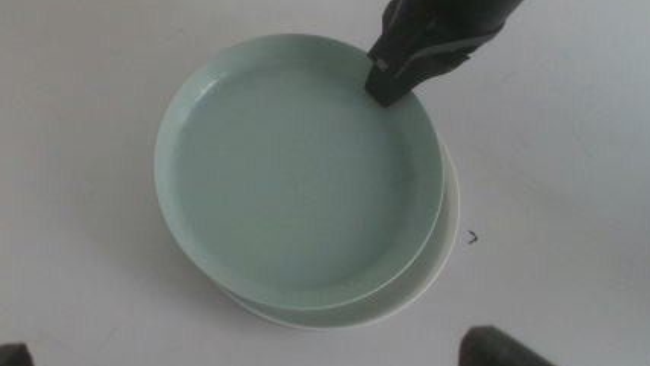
After the wrist spins the camera 360 degrees about its viewing axis, where does the white bowl at x=440, y=243 appear, left or right?
Answer: Right
Hit the white bowl at x=440, y=243 sideways toward the farthest side edge of the frame. Which way is that, left or right?
Answer: Left
